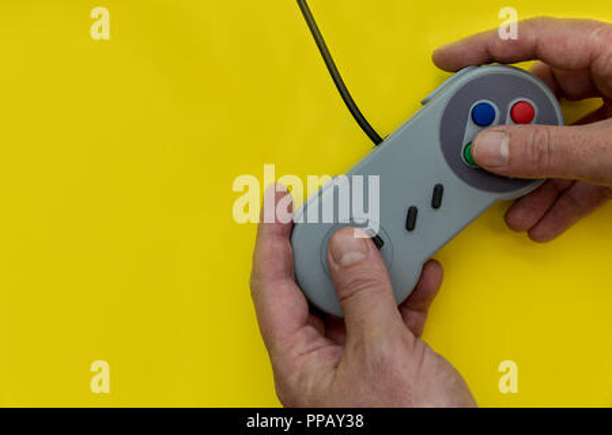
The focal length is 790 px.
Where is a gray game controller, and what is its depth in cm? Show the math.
Location: (425, 180)
Endpoints: (305, 291), (536, 79)
Apparent size = √((536 - 305)² + (291 - 79)²) = 314 px
Real size ≈ 14.0 cm
Distance from the camera = focal length · real size / apparent size = 790 · 14.0 / 314 = 35.2 cm
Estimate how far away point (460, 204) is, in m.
0.357
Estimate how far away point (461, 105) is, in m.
0.352
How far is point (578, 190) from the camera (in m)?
0.386
